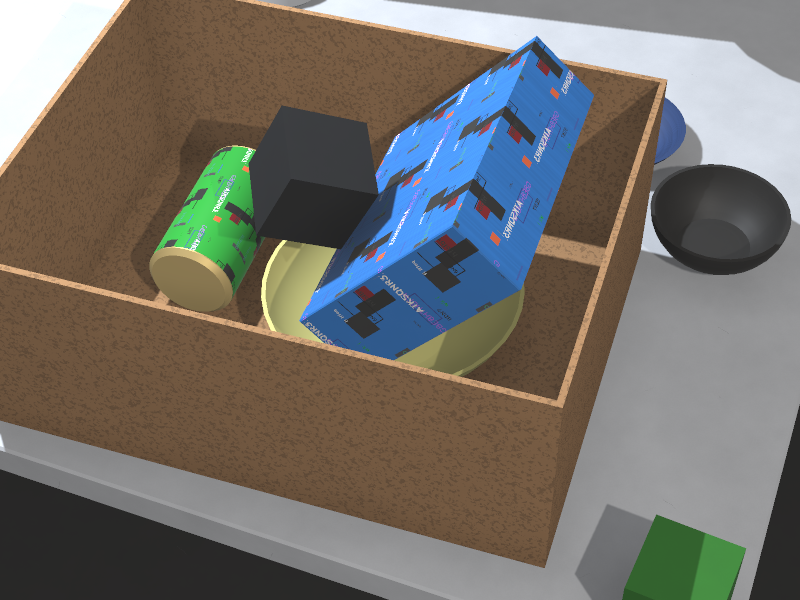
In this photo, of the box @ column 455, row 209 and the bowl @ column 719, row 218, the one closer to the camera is the box.
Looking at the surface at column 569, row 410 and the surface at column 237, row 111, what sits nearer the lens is the surface at column 569, row 410.
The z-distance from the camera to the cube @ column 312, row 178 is 93.3 cm.
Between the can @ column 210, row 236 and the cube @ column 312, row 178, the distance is 15.4 cm.
